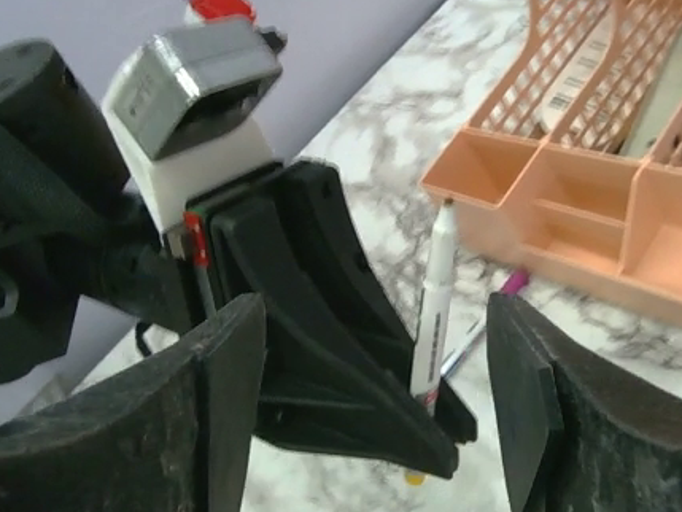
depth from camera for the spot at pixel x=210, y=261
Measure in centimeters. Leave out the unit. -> 22.3
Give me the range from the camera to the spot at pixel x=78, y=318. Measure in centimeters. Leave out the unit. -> 76.7
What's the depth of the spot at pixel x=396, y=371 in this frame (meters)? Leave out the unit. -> 0.241
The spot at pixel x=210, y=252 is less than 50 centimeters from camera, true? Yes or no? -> yes
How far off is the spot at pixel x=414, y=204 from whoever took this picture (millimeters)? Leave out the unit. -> 620
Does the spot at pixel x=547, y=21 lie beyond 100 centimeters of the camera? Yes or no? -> no
